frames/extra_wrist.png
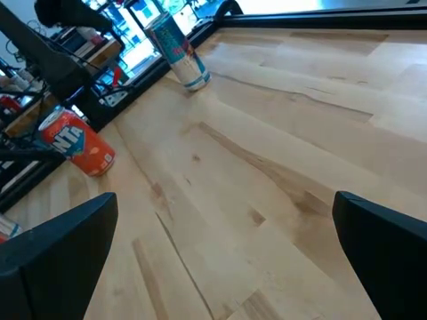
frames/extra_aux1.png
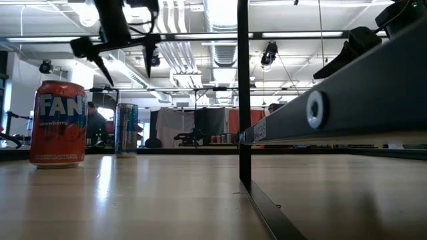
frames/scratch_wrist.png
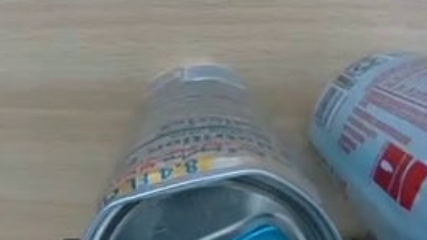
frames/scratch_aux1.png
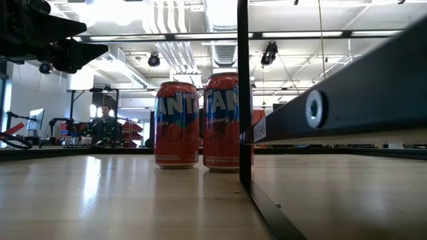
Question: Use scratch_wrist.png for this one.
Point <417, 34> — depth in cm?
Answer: 22.5

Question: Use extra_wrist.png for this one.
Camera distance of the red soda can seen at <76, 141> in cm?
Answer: 46.7

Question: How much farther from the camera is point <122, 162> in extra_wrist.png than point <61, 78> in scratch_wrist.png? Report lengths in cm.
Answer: 29.0

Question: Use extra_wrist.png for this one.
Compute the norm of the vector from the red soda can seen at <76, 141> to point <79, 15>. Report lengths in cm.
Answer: 20.0

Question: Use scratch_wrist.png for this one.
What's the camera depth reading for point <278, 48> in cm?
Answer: 22.3

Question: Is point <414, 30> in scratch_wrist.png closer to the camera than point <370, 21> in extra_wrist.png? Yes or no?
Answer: Yes

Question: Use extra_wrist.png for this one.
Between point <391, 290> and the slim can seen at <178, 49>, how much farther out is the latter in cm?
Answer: 41.7

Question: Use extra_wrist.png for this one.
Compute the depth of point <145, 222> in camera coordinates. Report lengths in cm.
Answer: 36.1

